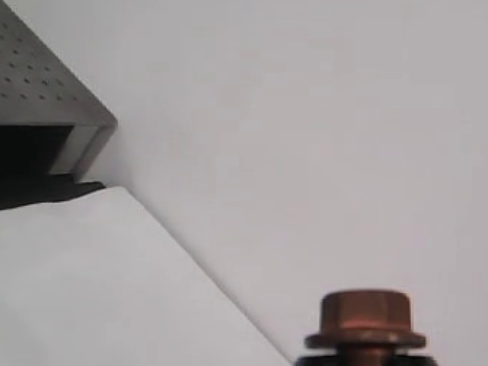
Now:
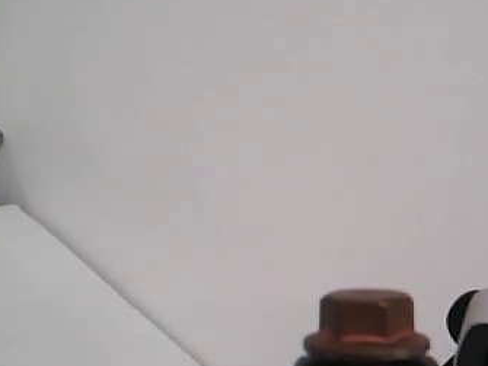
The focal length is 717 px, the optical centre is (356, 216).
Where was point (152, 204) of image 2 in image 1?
[250, 197]
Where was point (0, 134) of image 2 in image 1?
[114, 119]
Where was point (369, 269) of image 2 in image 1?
[460, 279]
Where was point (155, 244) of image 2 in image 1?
[250, 236]
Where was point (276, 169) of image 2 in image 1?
[374, 172]
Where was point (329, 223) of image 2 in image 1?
[424, 230]
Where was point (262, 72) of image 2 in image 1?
[370, 74]
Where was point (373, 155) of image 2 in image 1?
[475, 164]
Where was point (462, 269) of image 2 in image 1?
out of view
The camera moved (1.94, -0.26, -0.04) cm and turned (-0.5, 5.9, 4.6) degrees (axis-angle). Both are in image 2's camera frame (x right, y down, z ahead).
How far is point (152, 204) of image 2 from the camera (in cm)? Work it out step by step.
Match in image 1: (250, 197)
Lens distortion: small
With the camera's turn undone = (250, 197) rotated by (0.5, -5.9, -4.6) degrees = (172, 202)
Disparity in x = 172 − 152 = 20 px
Pixels from centre = 172 − 356 = -184 px
Depth = (focal length × move right − pixels from centre × move ahead) / disparity = (717 × 1.94 − (-184) × (-0.04)) / 20 = (1390.98 − 7.36) / 20 = 1383.62 / 20 = 69.2 cm
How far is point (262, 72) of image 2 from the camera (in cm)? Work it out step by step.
Match in image 1: (370, 74)
Lens distortion: small
With the camera's turn undone = (370, 74) rotated by (0.5, -5.9, -4.6) degrees = (284, 69)
Disparity in x = 284 − 262 = 22 px
Pixels from centre = 284 − 356 = -72 px
Depth = (focal length × move right − pixels from centre × move ahead) / disparity = (717 × 1.94 − (-72) × (-0.04)) / 22 = (1390.98 − 2.88) / 22 = 1388.1 / 22 = 63.1 cm
